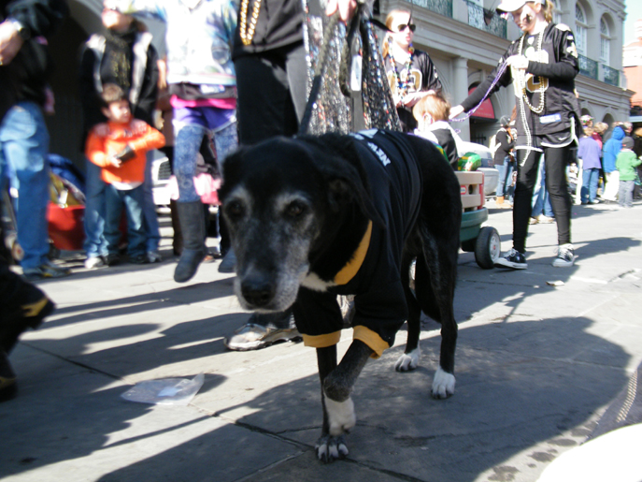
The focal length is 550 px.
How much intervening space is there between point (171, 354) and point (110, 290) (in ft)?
6.59

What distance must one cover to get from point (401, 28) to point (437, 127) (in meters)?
1.09

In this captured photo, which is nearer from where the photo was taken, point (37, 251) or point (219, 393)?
point (219, 393)

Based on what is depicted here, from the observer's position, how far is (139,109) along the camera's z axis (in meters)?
5.82

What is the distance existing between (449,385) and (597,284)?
2809mm

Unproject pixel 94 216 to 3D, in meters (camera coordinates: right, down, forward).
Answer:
(-2.51, -0.27, 6.04)

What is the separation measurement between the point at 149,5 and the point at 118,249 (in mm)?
3346

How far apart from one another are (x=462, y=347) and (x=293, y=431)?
133cm

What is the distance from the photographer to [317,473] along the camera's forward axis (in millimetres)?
1797

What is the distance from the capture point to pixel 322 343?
2.04 m

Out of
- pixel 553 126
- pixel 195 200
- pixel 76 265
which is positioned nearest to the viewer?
pixel 195 200

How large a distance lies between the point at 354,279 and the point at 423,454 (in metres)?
0.63

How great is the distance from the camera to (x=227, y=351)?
311cm

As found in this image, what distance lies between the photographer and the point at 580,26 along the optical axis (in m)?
34.1

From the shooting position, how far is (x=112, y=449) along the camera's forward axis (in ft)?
6.49

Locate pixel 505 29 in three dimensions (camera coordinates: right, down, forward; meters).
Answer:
(8.74, -10.03, 25.84)

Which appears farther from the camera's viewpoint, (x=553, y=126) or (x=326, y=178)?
(x=553, y=126)

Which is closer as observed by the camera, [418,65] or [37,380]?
[37,380]

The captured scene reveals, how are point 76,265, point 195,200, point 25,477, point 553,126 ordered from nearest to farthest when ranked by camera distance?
point 25,477
point 195,200
point 553,126
point 76,265

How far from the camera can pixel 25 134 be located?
4.93 m

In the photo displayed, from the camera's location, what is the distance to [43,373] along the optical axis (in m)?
2.78

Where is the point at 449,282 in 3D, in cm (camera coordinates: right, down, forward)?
(63, 20, 268)

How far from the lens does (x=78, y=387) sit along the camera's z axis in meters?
2.58
